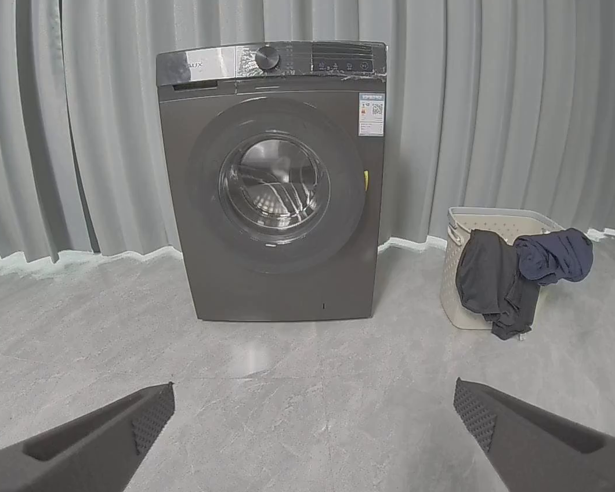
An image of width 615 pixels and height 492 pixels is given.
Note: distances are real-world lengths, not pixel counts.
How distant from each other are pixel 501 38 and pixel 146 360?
1976mm

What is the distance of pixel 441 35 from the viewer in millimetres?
1070

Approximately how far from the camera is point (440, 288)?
43.34 inches

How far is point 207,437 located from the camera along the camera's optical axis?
24.60 inches

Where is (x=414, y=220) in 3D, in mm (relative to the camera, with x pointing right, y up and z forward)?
(546, 126, 1488)

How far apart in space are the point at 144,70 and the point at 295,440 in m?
1.473

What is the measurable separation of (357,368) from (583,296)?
1084 mm

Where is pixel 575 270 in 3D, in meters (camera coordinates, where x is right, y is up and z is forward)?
(0.763, -0.075, 0.686)

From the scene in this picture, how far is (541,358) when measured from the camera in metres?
0.772

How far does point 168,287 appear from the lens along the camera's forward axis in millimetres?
1216

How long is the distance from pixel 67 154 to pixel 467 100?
1938 mm

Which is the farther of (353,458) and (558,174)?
(558,174)

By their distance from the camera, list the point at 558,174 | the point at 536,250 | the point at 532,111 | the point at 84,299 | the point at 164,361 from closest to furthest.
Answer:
the point at 536,250 < the point at 164,361 < the point at 84,299 < the point at 532,111 < the point at 558,174

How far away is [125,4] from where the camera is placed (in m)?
0.972

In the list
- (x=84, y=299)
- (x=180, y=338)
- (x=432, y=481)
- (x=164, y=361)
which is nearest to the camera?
(x=432, y=481)

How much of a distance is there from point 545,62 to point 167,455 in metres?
2.232

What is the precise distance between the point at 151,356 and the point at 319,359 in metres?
0.524

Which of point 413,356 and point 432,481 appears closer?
point 432,481

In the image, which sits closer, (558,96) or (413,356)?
(413,356)

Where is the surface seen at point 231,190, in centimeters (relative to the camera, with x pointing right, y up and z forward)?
(-21.0, 15.5, 81.6)

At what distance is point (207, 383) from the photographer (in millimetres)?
775

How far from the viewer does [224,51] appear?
646 mm

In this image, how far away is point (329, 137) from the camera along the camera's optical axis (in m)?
0.750
